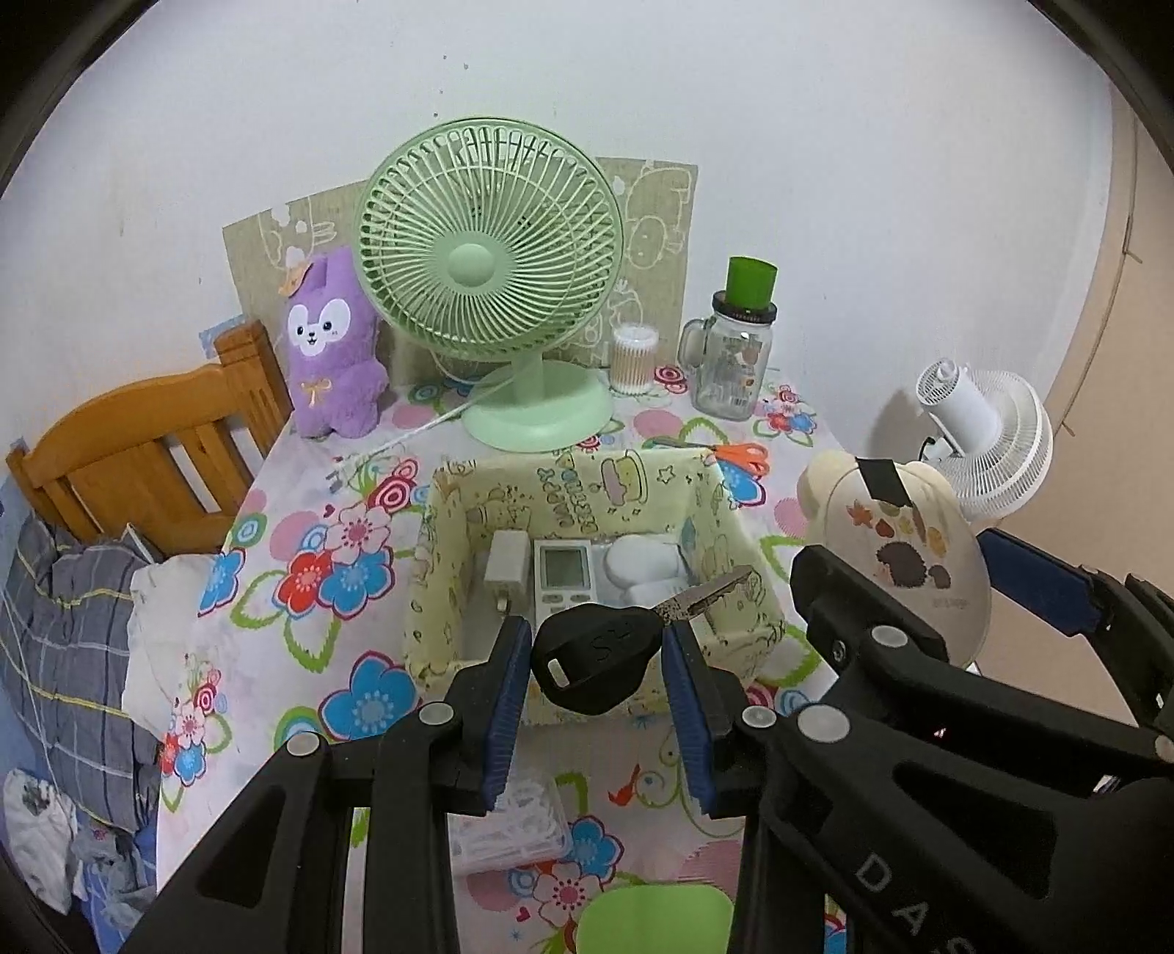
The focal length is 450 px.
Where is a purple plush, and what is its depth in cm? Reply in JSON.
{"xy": [334, 346], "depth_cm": 41.2}
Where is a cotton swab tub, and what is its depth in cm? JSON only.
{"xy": [635, 360], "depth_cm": 50.6}
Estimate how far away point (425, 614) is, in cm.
22.4
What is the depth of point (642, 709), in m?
0.26
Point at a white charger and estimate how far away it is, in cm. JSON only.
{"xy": [507, 562], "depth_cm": 30.5}
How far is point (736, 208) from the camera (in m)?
0.45
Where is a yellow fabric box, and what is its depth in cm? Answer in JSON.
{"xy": [566, 474], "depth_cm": 30.9}
